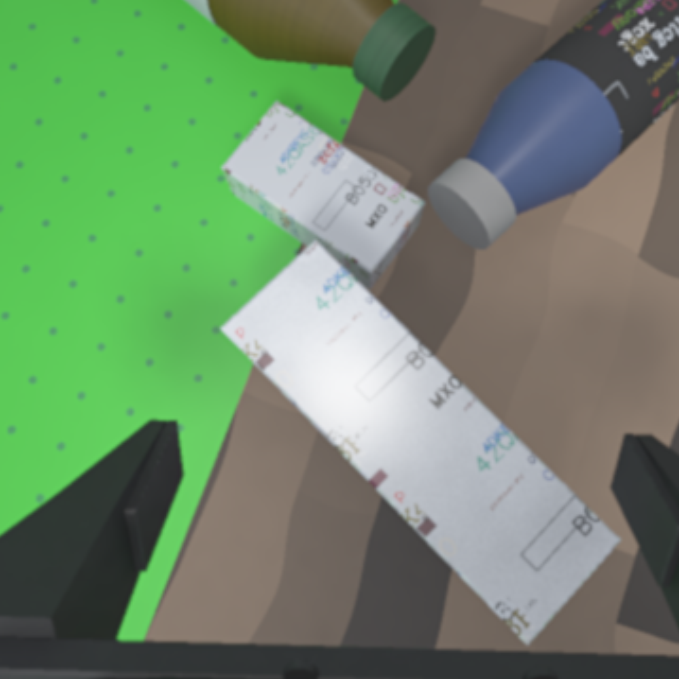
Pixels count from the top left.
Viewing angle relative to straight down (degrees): 10
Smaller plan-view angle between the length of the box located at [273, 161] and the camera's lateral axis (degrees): 36
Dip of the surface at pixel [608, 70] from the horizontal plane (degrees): 3
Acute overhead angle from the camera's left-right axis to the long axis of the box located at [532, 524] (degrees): 46
